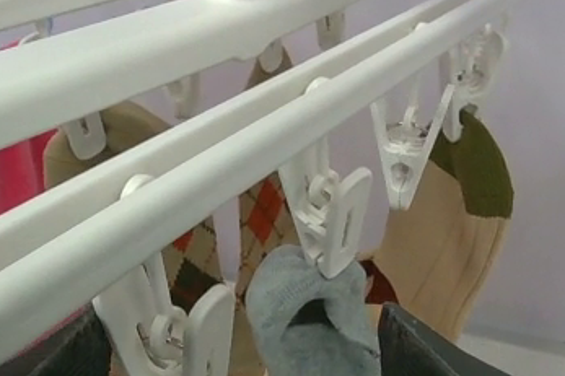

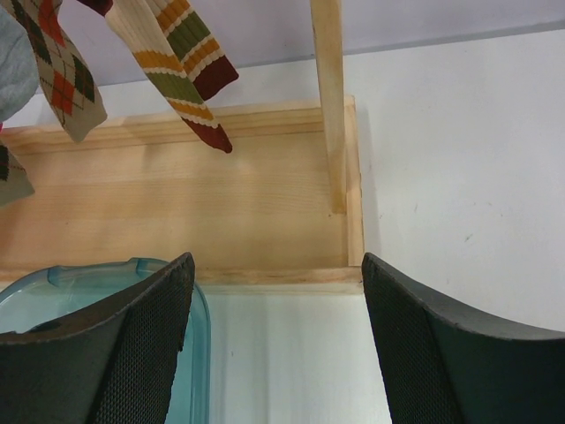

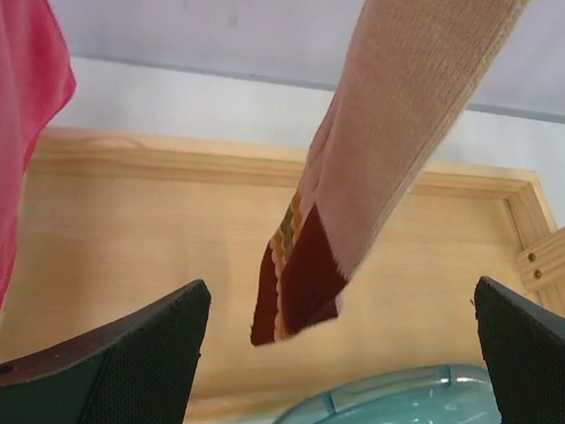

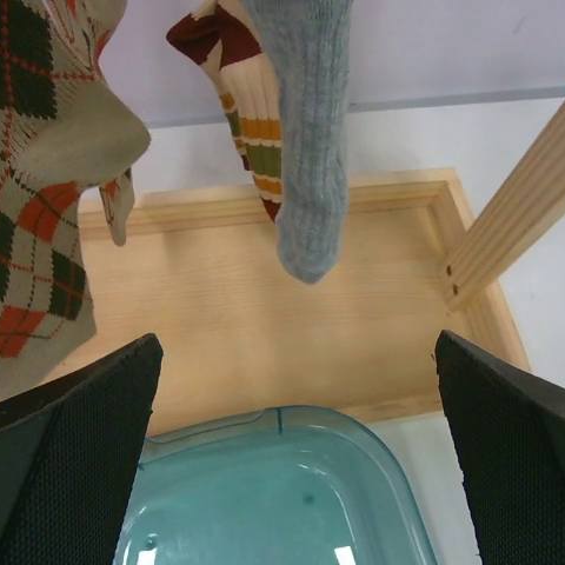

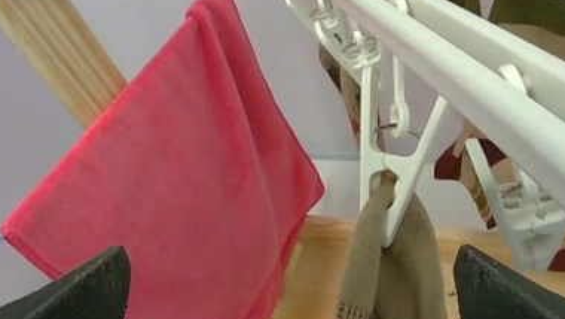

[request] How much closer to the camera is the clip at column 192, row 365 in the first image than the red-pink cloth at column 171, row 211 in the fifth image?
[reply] 33.4 centimetres
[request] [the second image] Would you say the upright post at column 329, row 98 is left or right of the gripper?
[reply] Right
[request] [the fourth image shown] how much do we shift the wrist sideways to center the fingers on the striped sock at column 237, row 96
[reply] 3.9 centimetres left
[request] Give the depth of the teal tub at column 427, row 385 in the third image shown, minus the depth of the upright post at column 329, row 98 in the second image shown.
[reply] 9.7 centimetres
